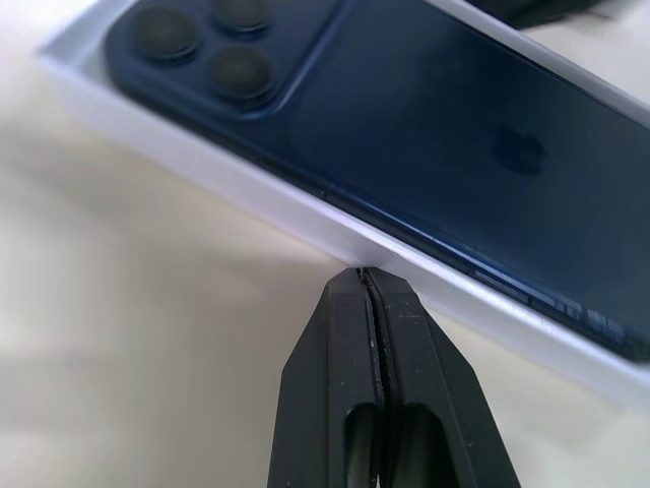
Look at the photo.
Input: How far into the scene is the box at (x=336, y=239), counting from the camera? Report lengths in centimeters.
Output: Close to 9.4 centimeters.
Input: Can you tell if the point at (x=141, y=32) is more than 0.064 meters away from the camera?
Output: Yes.
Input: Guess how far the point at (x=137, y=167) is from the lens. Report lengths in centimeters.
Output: Depth: 10.1 centimeters.
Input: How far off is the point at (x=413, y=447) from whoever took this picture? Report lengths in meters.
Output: 0.059 meters.
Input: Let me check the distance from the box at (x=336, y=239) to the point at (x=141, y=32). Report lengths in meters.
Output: Approximately 0.063 meters.
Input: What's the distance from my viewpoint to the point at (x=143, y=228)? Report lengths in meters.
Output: I'd estimate 0.096 meters.
